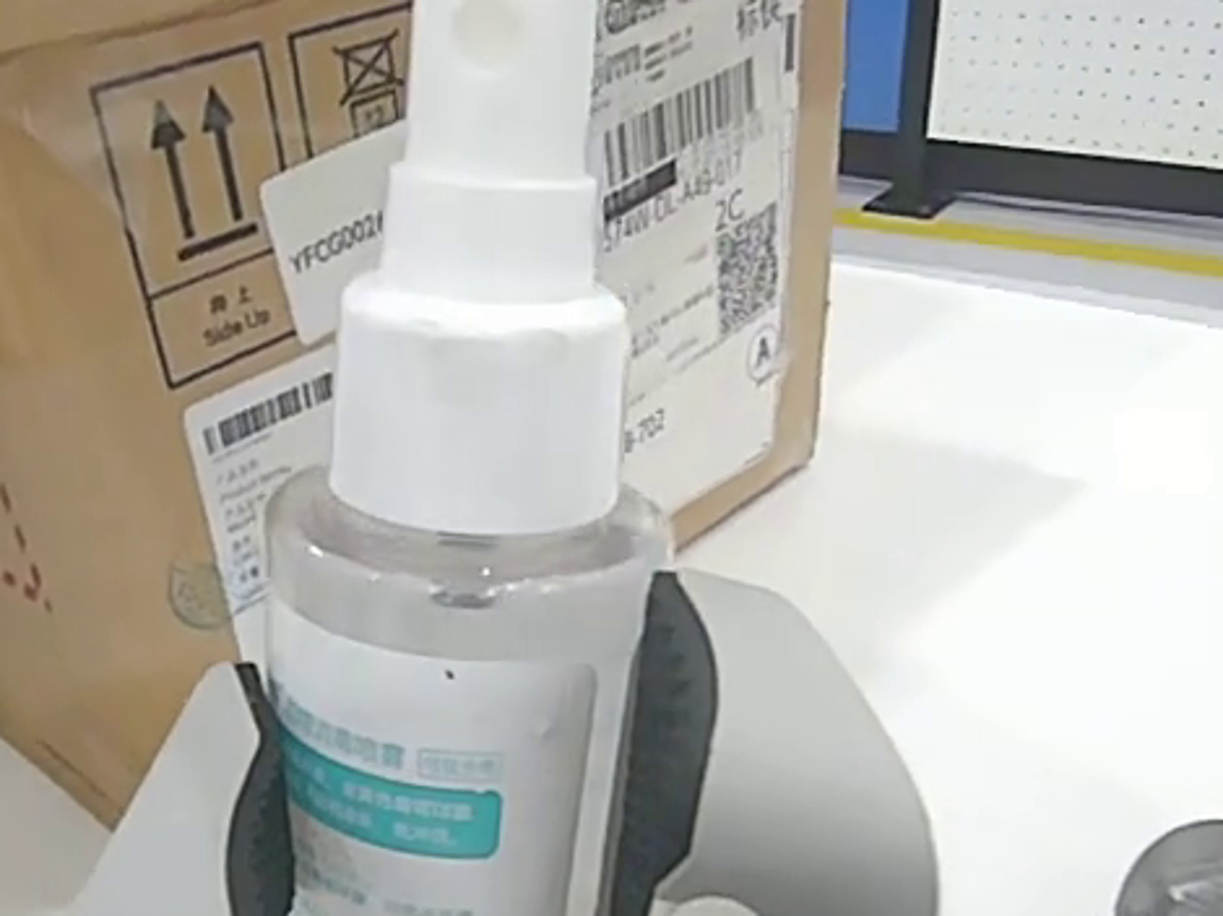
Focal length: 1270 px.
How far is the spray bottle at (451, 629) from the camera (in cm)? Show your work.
Actual size ≈ 3.2 cm
Edges: (269, 626), (639, 633)
Size in pixels = √((639 - 269)² + (633 - 626)²) = 370 px
Depth = focal length · actual size / size in pixels = 1270 · 3.2 / 370 = 11.0 cm
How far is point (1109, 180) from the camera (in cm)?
219.8
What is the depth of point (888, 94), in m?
2.356
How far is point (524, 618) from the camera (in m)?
0.103
